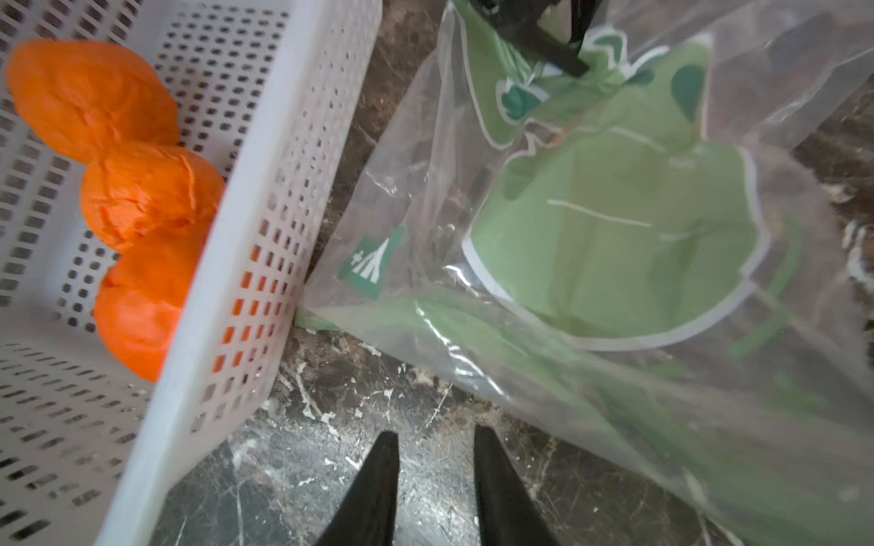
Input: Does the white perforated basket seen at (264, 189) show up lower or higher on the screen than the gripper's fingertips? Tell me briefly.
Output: The white perforated basket seen at (264, 189) is higher in the picture.
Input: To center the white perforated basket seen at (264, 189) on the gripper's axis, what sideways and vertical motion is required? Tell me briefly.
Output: Go 60 mm to the left and 64 mm up.
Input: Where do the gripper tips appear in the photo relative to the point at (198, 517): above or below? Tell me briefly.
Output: The gripper tips appear above the point at (198, 517) in the photo.
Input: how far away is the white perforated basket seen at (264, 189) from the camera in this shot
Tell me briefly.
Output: Looks like 106 mm.
